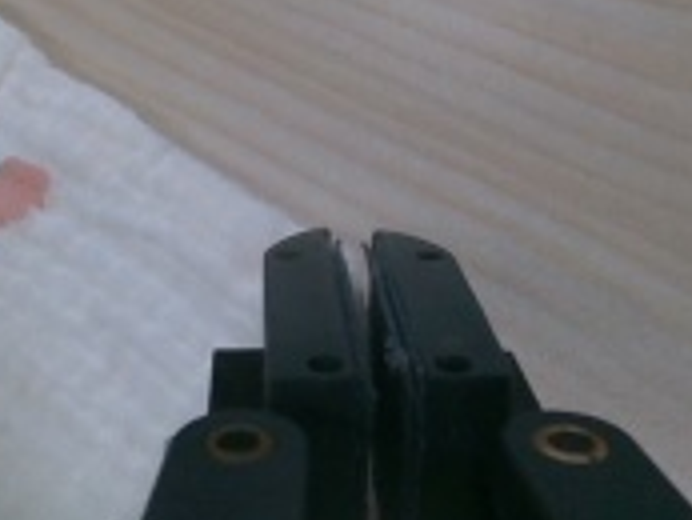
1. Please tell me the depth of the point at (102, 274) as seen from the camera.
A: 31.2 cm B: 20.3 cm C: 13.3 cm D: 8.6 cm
C
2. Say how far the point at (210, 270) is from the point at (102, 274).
1.8 cm.
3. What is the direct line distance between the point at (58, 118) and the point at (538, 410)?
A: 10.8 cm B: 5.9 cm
A
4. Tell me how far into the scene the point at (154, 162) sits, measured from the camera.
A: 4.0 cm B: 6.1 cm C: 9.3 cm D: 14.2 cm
D
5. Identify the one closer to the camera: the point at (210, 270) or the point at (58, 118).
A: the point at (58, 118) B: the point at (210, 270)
B
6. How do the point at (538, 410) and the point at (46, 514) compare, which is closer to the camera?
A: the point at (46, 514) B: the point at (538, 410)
B
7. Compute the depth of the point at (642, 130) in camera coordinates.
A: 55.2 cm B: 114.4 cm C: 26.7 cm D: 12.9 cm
D
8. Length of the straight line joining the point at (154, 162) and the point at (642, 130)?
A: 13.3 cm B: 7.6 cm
B
